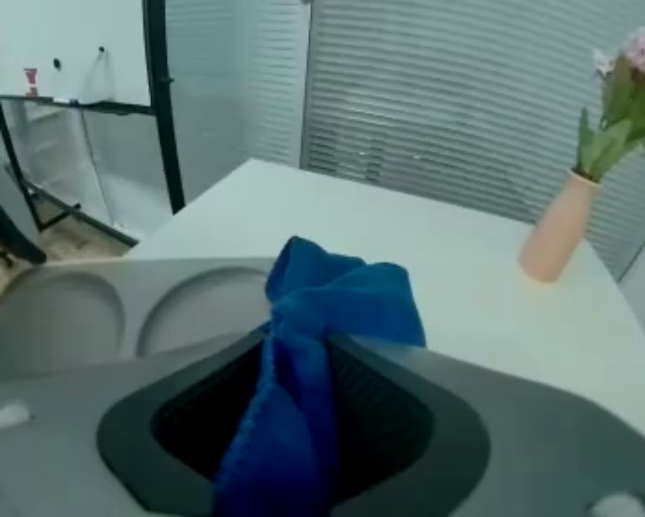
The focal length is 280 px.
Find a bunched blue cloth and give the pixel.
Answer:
(333, 294)

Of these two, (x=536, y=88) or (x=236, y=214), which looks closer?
(x=236, y=214)

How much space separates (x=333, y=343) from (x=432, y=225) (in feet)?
1.019

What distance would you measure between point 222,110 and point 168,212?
55.8 cm

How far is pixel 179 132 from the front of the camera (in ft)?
2.775

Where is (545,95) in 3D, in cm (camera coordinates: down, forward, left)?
(-33.6, 47.0, -51.3)

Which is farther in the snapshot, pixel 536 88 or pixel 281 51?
pixel 281 51

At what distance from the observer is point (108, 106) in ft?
1.564

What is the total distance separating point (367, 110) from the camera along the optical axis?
62.8cm

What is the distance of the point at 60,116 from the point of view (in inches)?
38.75

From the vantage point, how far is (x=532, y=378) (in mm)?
212

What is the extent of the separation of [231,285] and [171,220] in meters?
0.229

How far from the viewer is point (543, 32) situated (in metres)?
0.387

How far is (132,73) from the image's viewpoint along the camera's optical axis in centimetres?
42.1

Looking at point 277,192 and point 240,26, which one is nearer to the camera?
point 277,192

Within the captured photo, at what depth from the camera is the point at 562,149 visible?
52.7 centimetres

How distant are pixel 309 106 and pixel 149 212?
92.2cm

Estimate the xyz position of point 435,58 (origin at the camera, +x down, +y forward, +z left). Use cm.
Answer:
(-43.3, 50.4, -26.4)
